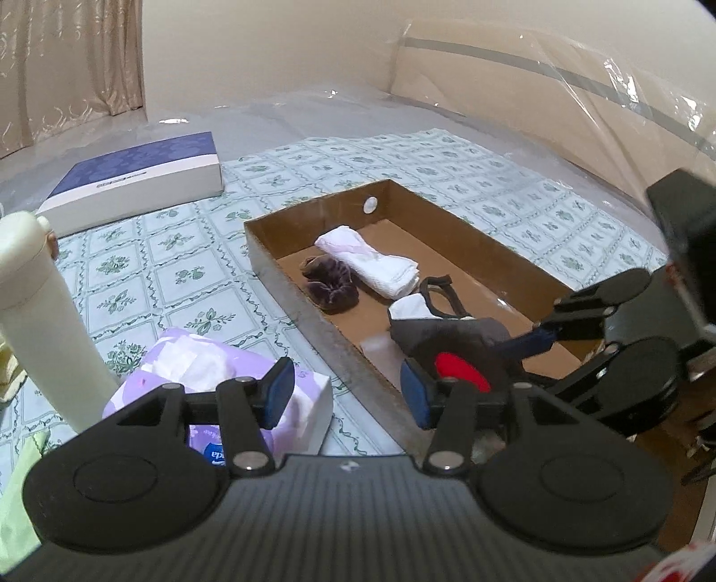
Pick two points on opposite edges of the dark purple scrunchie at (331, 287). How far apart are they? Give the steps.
Physical size ≈ 6.1 cm
Opposite edges: (322, 254), (338, 313)
Size in pixels = √((338 - 322)² + (313 - 254)²) = 61 px
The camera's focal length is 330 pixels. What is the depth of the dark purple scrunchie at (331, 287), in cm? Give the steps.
Distance = focal length × physical size / size in pixels = 330 × 6.1 / 61 = 33.0 cm
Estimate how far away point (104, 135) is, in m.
0.958
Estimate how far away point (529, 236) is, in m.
0.504
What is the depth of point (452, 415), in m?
0.079
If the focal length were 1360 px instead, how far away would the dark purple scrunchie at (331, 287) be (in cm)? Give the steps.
Distance = focal length × physical size / size in pixels = 1360 × 6.1 / 61 = 136.0 cm
